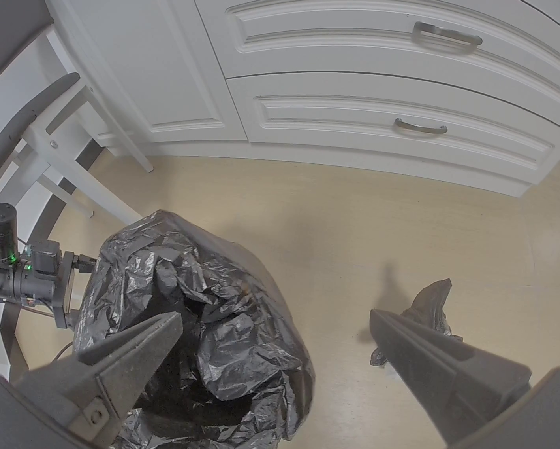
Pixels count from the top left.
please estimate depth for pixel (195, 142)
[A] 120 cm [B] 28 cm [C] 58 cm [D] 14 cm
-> C
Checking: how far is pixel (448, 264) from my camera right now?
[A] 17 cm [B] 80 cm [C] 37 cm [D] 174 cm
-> C
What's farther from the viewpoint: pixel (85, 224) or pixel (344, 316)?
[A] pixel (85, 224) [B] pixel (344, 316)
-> A
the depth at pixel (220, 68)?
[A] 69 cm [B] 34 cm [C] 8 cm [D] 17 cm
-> B
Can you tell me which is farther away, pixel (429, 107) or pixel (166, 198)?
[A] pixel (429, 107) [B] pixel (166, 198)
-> B
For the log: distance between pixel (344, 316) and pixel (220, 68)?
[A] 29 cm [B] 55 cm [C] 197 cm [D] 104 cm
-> B
